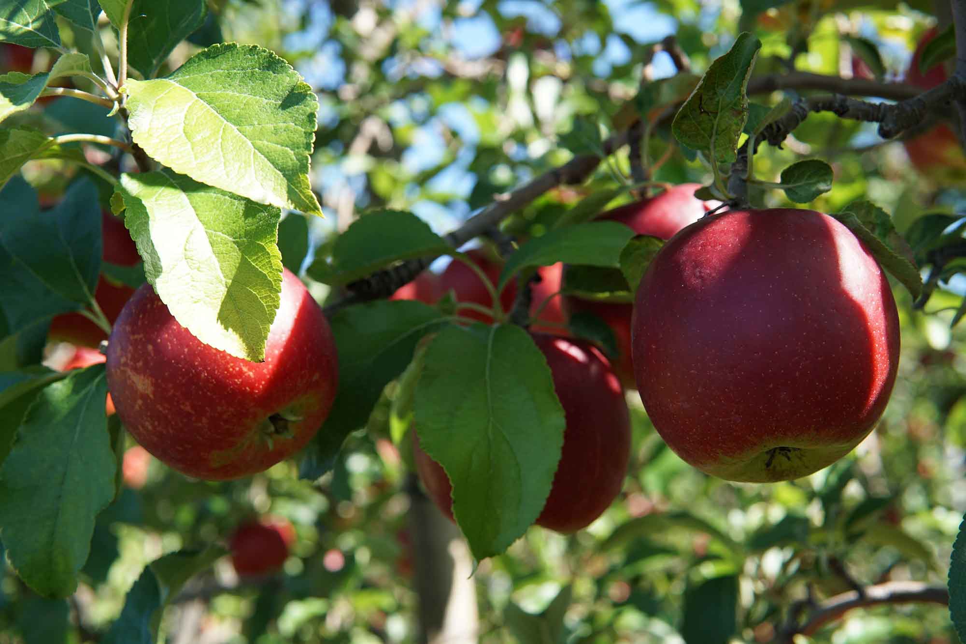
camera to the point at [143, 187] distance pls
404mm
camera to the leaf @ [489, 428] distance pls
444mm
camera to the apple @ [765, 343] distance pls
390mm
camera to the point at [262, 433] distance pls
451mm
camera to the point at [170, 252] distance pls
385mm
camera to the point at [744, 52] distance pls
399mm
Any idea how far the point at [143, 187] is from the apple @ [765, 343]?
200mm
